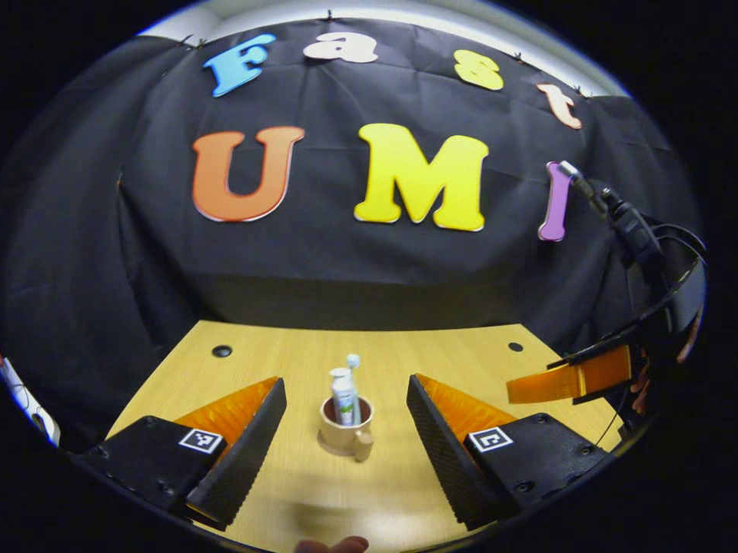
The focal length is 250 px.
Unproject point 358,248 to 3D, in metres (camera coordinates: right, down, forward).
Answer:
(-0.024, -0.077, 0.587)

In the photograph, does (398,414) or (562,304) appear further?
(562,304)

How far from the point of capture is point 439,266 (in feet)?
2.012

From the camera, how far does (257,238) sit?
21.76 inches

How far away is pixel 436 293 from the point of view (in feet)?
2.139

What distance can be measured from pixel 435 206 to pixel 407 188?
0.087 m

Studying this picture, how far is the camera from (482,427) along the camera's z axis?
8.0 centimetres

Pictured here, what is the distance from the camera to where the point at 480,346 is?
654 millimetres

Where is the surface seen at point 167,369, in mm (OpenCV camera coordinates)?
(-444, 234, 370)

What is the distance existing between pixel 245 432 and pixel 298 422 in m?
0.364

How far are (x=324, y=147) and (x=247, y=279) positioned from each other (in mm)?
429

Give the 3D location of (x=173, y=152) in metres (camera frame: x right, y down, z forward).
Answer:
(-0.530, -0.403, 0.432)

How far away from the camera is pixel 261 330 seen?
0.626m

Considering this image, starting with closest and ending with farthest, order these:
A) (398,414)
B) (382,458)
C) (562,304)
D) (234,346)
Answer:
(382,458), (398,414), (234,346), (562,304)

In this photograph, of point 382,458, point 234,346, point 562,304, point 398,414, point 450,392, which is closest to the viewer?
point 450,392

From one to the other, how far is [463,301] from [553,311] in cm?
42.6

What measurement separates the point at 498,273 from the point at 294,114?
0.745 m

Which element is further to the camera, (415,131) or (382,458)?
(415,131)

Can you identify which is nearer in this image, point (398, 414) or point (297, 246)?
point (398, 414)

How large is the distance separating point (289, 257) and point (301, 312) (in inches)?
7.01

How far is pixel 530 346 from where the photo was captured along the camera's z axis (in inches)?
25.42

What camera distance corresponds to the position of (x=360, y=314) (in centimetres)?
66.3

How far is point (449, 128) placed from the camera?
1.686ft
